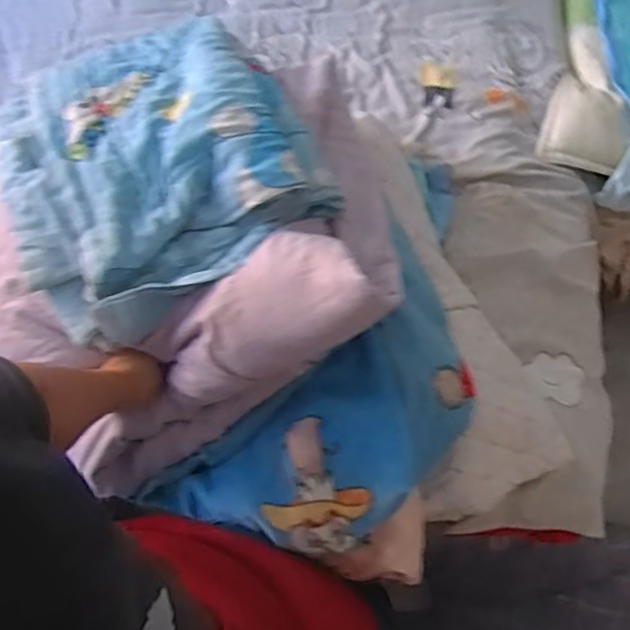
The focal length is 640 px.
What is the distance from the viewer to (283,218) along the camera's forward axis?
28.32 inches

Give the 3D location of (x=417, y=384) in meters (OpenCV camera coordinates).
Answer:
(0.120, 0.081, 0.745)

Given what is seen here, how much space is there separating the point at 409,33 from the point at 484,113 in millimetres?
220

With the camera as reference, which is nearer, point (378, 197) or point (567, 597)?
point (378, 197)

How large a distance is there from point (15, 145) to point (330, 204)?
389mm

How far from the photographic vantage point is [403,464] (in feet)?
2.34

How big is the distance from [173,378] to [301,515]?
209mm

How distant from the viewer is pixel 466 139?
1.05 meters

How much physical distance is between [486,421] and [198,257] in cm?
40.9

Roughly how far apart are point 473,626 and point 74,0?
1420mm

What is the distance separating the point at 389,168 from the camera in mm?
966

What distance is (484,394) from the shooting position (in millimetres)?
824

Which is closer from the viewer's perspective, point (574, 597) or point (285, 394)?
point (285, 394)

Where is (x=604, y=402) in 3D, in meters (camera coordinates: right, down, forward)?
(0.415, 0.126, 0.898)

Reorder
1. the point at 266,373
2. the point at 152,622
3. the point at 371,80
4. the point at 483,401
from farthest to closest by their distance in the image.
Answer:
the point at 371,80
the point at 483,401
the point at 266,373
the point at 152,622

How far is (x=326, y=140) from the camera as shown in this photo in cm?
81.2

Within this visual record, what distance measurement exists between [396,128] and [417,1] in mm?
278

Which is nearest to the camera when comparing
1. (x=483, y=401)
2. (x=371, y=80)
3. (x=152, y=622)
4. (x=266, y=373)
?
(x=152, y=622)

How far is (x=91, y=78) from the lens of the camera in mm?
822

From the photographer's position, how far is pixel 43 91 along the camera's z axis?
82.8 cm

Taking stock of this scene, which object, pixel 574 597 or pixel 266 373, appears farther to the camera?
pixel 574 597

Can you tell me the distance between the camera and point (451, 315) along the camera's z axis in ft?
2.84

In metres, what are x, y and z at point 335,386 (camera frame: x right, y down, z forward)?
(0.024, 0.082, 0.736)
